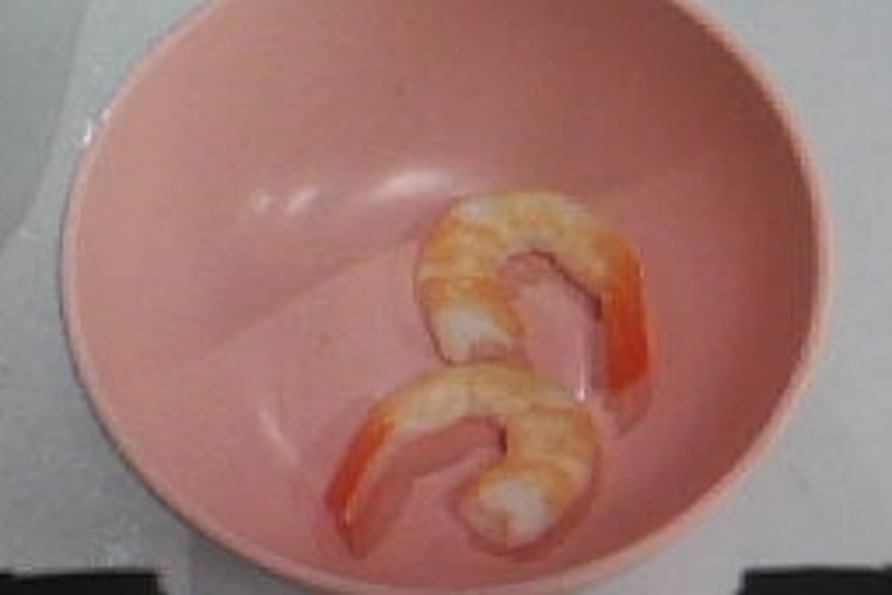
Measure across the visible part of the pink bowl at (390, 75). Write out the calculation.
Real size ≈ 13.3 cm
Edges: (64, 269), (823, 269)
Size in pixels = 823 - 64 = 759 px
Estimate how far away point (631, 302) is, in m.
0.35
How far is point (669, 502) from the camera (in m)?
0.29
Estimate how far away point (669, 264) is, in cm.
34.3
